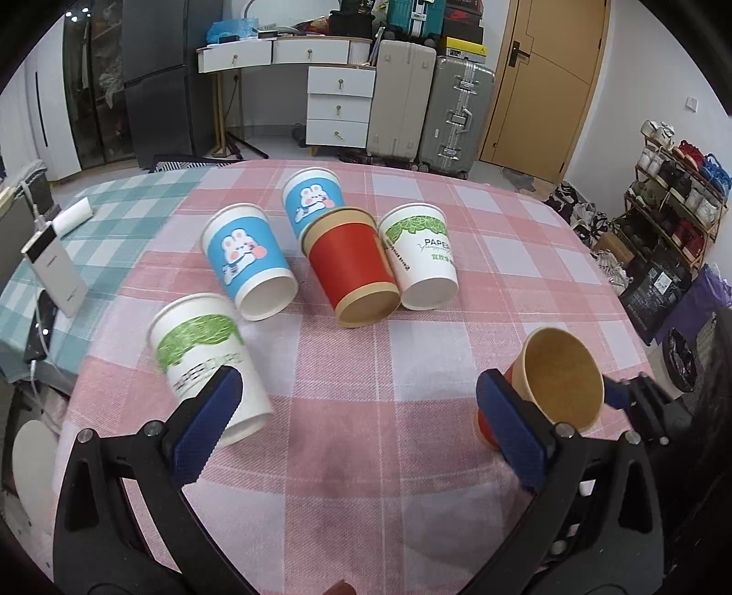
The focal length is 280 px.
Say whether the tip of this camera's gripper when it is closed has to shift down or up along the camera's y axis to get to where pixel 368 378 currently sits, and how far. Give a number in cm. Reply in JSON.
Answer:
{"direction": "down", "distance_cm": 4.2}

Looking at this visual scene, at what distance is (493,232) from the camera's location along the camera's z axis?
420 millimetres

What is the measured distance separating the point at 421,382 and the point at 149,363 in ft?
0.846

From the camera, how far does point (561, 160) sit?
221.5 cm

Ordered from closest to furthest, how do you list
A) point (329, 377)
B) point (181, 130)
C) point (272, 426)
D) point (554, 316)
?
point (272, 426)
point (329, 377)
point (554, 316)
point (181, 130)

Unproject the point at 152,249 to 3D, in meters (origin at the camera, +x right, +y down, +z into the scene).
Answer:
(-0.286, -0.055, 0.312)

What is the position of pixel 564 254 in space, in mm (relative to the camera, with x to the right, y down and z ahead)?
(379, -64, 418)

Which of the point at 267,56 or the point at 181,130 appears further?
the point at 181,130

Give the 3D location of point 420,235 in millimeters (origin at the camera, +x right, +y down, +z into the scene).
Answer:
(61, -53, 271)

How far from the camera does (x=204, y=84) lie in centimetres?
133.7

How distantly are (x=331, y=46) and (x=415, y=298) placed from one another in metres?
1.651

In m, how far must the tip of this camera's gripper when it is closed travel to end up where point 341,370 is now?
0.114

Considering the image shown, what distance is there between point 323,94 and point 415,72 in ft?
1.847

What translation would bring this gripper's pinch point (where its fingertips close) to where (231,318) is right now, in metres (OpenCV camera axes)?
(-0.089, -0.014, 0.053)

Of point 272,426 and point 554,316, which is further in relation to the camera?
point 554,316

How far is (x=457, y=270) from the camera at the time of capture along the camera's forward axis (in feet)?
1.129

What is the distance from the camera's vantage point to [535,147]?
7.039 feet

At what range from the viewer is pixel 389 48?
115.1 centimetres

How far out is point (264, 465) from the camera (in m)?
0.173

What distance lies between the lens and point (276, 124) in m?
1.919

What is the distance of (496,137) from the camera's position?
6.958ft

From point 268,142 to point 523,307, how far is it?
216.0cm

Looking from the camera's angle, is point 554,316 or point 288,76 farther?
point 288,76

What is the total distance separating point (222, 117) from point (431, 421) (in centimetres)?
218.2

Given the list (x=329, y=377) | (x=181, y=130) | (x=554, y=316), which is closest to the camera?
(x=329, y=377)

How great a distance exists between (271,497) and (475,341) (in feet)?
0.783

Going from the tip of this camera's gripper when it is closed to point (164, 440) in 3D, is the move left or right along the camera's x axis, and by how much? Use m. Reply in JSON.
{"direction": "left", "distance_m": 0.053}
